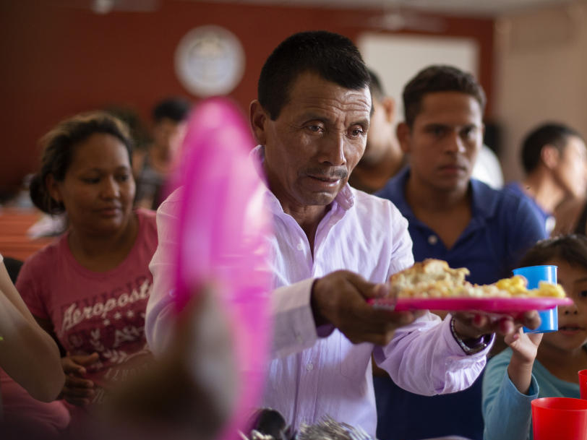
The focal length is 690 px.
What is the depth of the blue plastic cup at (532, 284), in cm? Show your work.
Edge pixels: (534, 265), (538, 333)
Real size: about 12.9 cm
Size in pixels = sqrt((538 - 534)^2 + (333 - 265)^2) = 68 px
Depth = focal length * real size / size in pixels = 690 * 12.9 / 68 = 130.9 cm
